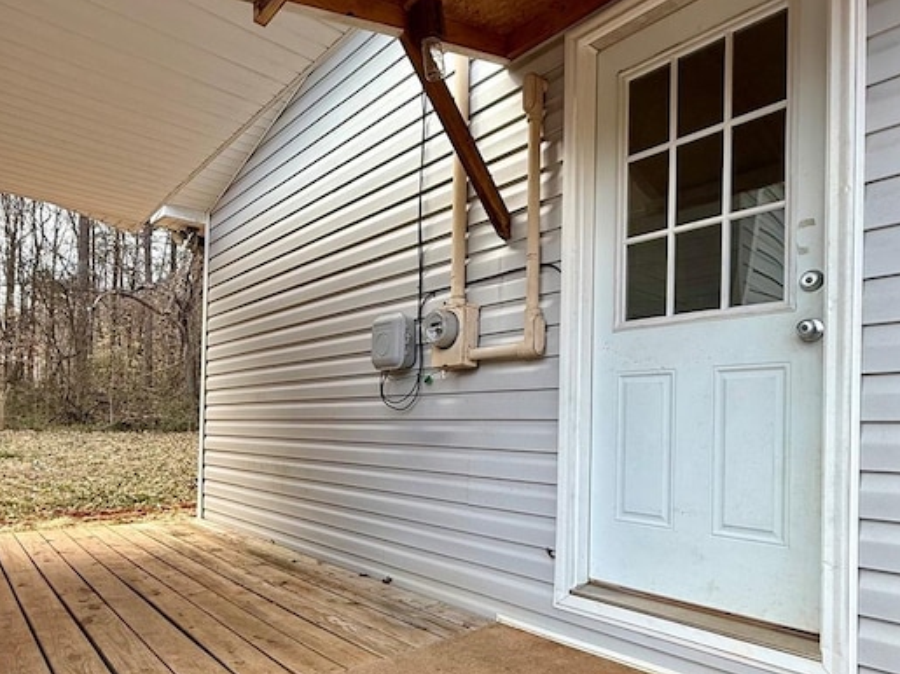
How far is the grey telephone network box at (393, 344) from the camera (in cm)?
316.2
